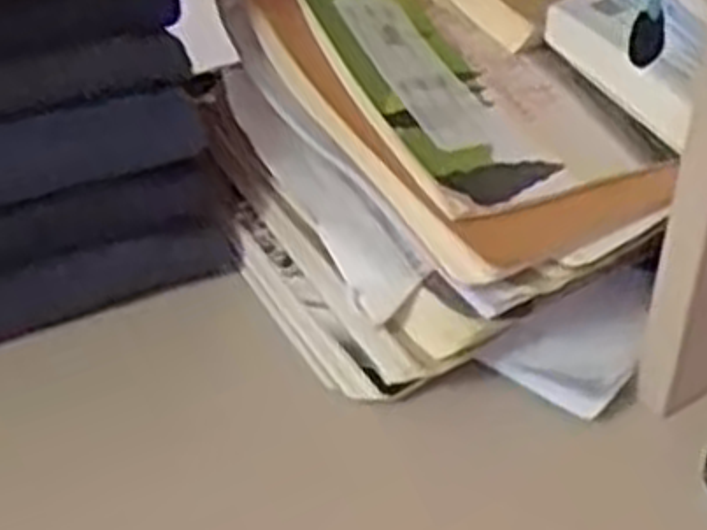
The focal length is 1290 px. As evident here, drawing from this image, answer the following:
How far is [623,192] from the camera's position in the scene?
1.634 ft

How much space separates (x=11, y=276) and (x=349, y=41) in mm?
168

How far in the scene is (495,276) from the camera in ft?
1.529

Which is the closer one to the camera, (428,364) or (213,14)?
(428,364)

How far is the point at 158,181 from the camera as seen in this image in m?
0.530

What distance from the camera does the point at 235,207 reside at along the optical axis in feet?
1.820

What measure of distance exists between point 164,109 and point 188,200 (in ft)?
0.134

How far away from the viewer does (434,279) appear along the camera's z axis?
0.521 meters

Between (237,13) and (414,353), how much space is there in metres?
0.175

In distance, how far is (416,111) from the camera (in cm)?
51.0

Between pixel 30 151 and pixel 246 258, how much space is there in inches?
4.28

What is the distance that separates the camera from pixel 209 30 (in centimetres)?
57.6

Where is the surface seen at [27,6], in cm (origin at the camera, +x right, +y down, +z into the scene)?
(-12.0, -9.5, 47.5)

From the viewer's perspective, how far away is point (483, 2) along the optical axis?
66.4 centimetres

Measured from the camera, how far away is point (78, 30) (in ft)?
1.607

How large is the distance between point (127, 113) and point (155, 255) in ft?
0.215

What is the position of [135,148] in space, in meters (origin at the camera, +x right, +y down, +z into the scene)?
(-0.087, -0.047, 0.520)

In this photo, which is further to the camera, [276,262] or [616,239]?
[276,262]

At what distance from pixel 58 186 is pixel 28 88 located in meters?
0.044

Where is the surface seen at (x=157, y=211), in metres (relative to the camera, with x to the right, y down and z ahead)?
(-0.081, -0.022, 0.537)
